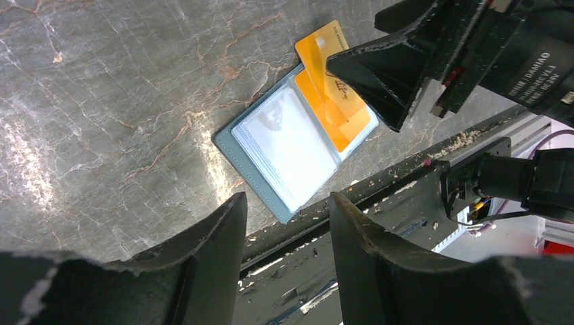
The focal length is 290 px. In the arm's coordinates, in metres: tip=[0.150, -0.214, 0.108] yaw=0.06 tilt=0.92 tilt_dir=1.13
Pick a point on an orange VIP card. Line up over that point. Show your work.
Orange VIP card: pixel (323, 43)
Going straight down, the gripper lands at: (220, 175)
Error right in the image ~ 0.095 m
Error up in the image ~ 0.115 m
Image right, in the arm's axes = (cos(yaw), sin(yaw)) = (cos(0.06), sin(0.06)) = (0.998, 0.060)
Image up, in the arm's axes = (-sin(yaw), cos(yaw)) = (-0.060, 0.998)
Move = error right * image right + error up * image up = 0.095 * (0.998, 0.060) + 0.115 * (-0.060, 0.998) = (0.088, 0.120) m
Target = tip + move = (0.150, -0.214) + (0.088, 0.120) = (0.238, -0.094) m
Length of the move = sqrt(0.088**2 + 0.120**2) = 0.149 m
Lined up before the move (within 0.02 m)? 0.149 >= 0.02, so no
